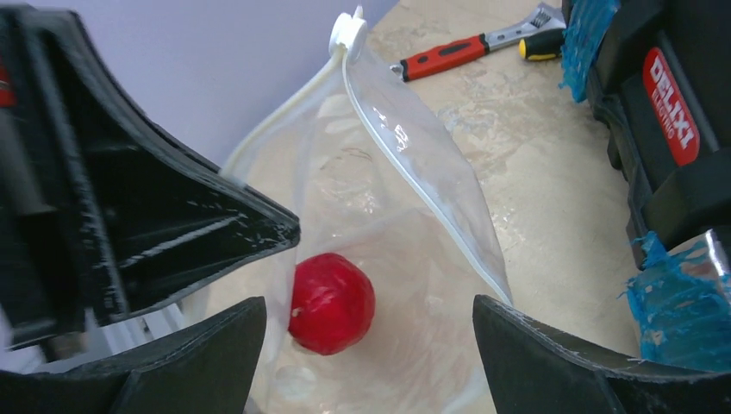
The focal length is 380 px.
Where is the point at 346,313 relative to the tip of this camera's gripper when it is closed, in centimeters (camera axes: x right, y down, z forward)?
(-1.6, 3.7, 12.3)

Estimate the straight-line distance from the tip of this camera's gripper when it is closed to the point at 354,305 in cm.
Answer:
13.3

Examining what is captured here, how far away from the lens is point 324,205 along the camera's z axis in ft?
1.416

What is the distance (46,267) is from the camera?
0.111 metres

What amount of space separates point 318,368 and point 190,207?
25.3 centimetres

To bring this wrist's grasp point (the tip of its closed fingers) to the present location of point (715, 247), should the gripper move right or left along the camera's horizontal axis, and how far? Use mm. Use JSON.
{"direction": "right", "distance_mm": 152}

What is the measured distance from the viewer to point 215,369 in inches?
3.83

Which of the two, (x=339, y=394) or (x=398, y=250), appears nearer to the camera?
(x=339, y=394)

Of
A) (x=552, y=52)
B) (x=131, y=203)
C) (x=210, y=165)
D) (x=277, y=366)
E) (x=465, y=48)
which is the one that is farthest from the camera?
(x=465, y=48)

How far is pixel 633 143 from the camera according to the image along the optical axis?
0.767 ft

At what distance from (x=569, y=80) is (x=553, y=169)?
0.283 feet

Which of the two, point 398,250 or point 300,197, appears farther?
point 300,197

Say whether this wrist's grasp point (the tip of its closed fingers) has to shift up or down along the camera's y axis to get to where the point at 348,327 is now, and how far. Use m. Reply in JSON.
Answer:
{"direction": "down", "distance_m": 0.048}

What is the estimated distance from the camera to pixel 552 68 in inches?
16.43

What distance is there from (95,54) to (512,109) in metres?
0.388

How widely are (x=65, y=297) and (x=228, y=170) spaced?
0.069 metres

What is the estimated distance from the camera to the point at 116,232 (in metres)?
0.131

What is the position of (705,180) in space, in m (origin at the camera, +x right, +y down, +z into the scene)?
(0.148, -0.014, 0.164)

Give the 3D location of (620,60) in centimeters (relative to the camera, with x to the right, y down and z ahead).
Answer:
(15.7, -9.5, 23.4)

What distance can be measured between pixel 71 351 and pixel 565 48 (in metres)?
0.385

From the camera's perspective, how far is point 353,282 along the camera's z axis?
0.919 feet

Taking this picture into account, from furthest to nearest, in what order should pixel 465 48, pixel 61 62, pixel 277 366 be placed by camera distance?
pixel 465 48, pixel 277 366, pixel 61 62

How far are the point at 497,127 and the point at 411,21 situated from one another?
0.243 metres

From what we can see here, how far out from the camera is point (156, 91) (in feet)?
1.407

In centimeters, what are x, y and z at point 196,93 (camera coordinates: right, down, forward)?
(-21.7, -14.6, 46.0)

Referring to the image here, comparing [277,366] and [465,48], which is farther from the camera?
[465,48]

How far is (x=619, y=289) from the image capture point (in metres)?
0.295
